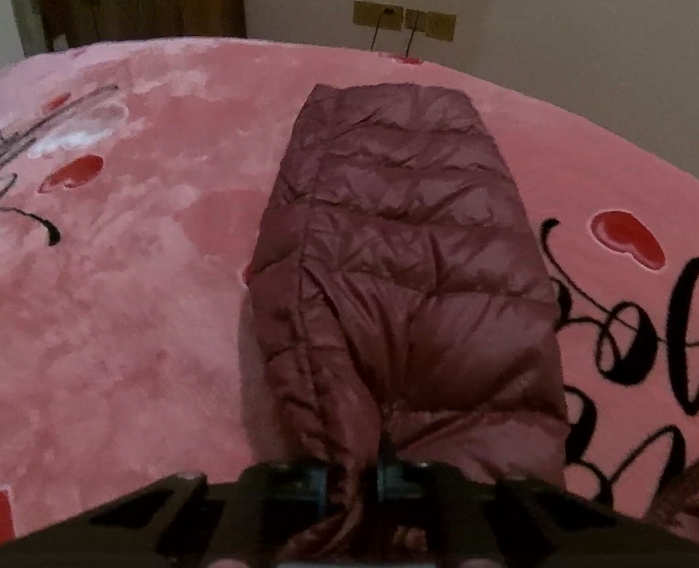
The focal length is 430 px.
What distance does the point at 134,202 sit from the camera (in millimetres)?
238

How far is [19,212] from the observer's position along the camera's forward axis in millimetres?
241

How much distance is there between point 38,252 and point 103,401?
0.127 m

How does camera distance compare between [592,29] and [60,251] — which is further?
[592,29]

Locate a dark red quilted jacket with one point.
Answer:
(398, 241)

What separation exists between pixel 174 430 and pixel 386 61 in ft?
1.181

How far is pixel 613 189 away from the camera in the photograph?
0.858ft

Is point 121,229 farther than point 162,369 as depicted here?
Yes

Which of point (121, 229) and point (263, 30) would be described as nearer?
point (121, 229)

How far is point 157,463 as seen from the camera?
138 millimetres

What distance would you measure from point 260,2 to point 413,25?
1.885 feet

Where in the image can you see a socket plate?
(413, 21)

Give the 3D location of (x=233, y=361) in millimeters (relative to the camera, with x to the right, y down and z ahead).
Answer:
(-48, 31, 169)

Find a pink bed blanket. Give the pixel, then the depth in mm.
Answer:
(70, 316), 182 mm

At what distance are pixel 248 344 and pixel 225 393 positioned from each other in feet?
0.077

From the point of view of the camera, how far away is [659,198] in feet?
0.857

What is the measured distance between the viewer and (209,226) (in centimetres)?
22.4

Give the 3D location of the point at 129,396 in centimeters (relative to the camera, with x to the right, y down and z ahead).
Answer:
(-9.2, 4.4, 15.6)

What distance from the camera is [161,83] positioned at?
1.171 ft

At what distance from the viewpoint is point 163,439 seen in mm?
145
